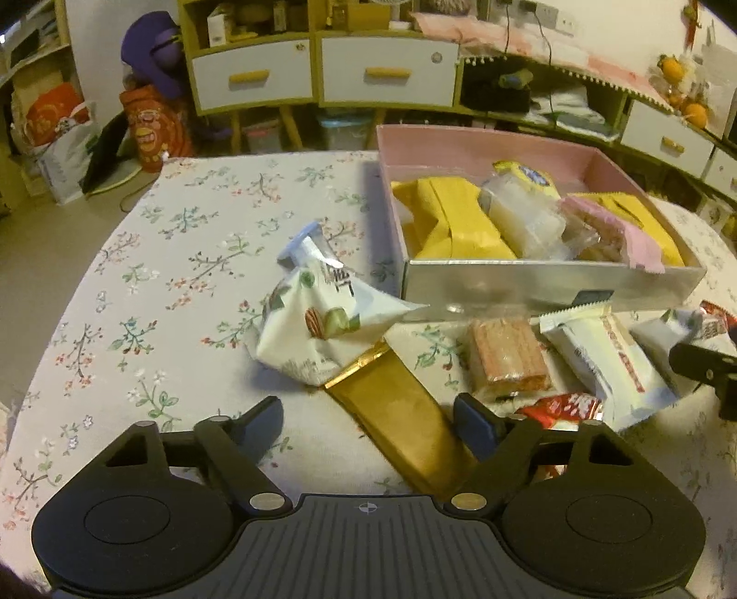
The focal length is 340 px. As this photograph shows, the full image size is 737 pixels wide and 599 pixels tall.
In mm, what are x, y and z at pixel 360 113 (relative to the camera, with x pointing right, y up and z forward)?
(-26, 607, 887)

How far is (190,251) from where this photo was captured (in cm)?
24.1

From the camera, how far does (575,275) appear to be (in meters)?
0.170

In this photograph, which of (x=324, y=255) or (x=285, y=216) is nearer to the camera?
(x=324, y=255)

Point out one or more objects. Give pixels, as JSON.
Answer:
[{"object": "purple plush toy", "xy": [156, 50]}, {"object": "beige floor", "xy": [41, 249]}]

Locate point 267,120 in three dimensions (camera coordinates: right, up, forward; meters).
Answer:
(-0.318, 0.620, 0.912)

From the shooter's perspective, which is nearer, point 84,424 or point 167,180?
point 84,424

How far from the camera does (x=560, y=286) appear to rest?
0.176 m

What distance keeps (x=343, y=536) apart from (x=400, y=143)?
0.318 metres

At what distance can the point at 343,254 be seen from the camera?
23.6cm

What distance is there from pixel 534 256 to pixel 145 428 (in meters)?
0.207

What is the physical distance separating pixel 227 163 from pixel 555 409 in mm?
375

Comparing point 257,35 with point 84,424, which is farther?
point 257,35

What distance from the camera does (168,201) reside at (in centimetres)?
29.0

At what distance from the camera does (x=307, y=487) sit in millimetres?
141

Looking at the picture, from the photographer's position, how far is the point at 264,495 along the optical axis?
0.062 metres

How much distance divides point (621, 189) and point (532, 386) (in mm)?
262

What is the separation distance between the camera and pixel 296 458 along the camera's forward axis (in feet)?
0.490
